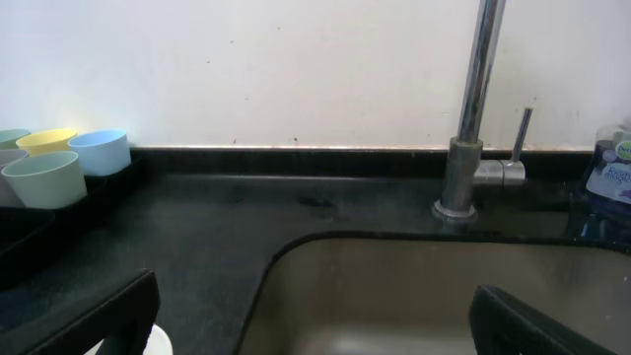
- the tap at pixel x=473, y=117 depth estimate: 39 centimetres
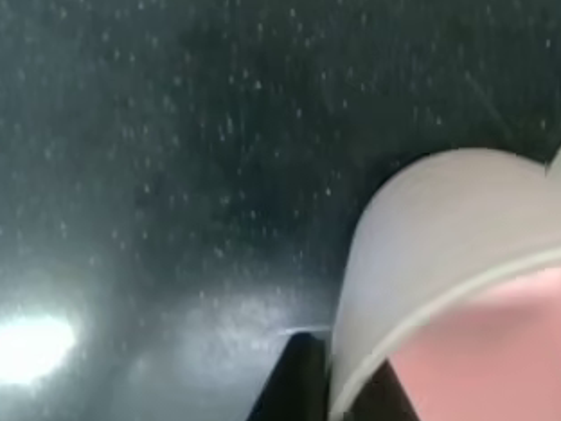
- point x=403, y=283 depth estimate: 9 centimetres
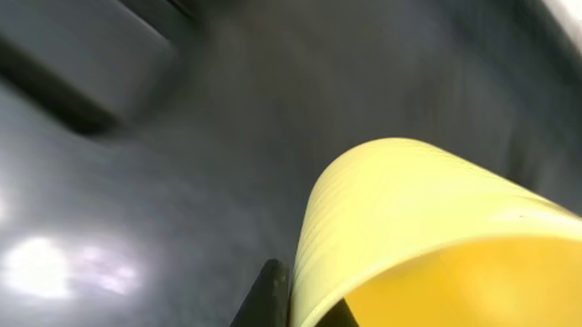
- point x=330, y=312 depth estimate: 8 centimetres
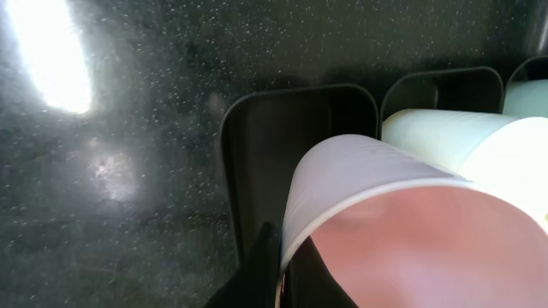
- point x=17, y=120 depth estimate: 15 centimetres
